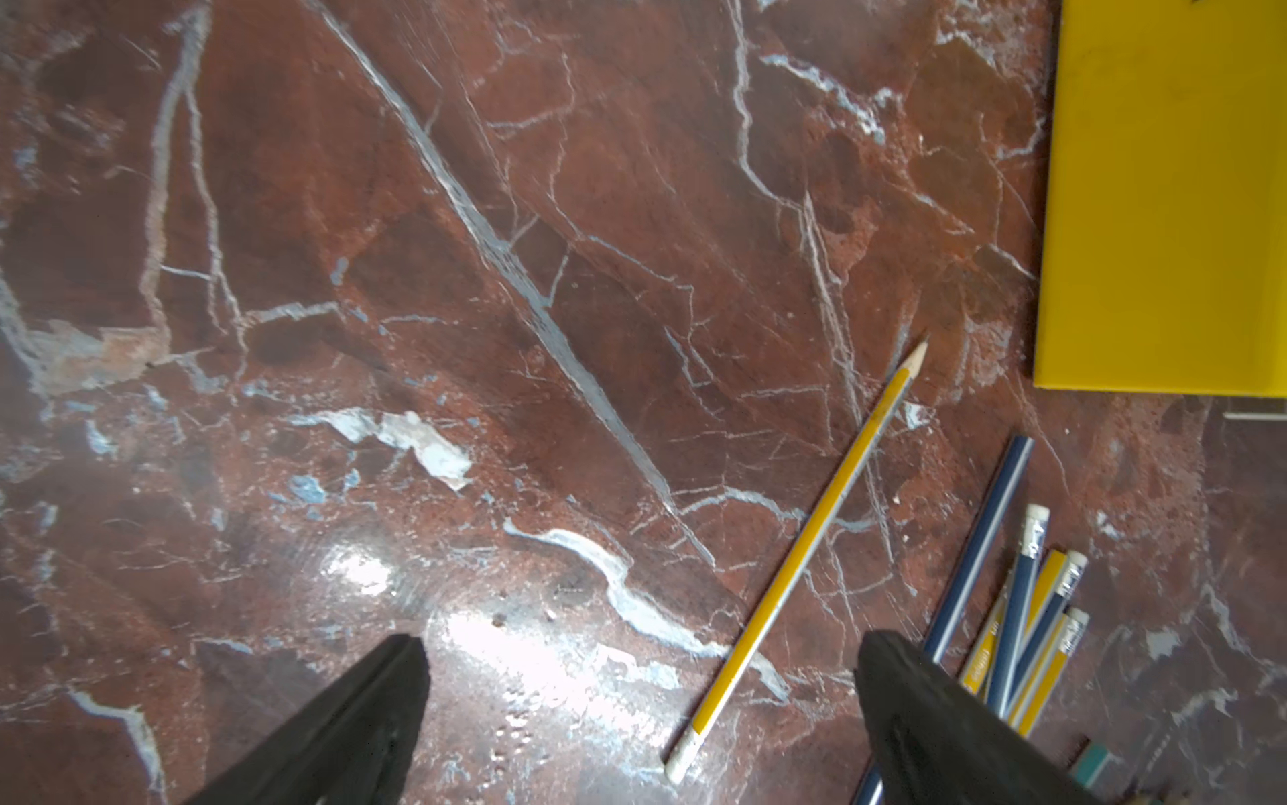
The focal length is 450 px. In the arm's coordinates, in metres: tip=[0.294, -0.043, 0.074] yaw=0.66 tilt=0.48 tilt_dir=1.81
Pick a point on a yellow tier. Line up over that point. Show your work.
Yellow tier: pixel (1170, 196)
Spot straight below the gripper: (602, 546)
Error right in the picture ≈ 0.173 m
Error up in the picture ≈ 0.109 m
Picture right, in the arm's axes = (cos(yaw), sin(yaw)) = (cos(0.66), sin(0.66)) = (0.790, 0.613)
Picture up, in the arm's axes = (-sin(yaw), cos(yaw)) = (-0.613, 0.790)
Move = error right × picture right + error up × picture up = 0.173 × (0.790, 0.613) + 0.109 × (-0.613, 0.790) = (0.070, 0.192) m
Target = tip + move = (0.294, -0.043) + (0.070, 0.192) = (0.364, 0.149) m
Distance to move = √(0.070² + 0.192²) = 0.204 m
Lined up before moving (within 0.02 m)? 0.204 ≥ 0.02, so no
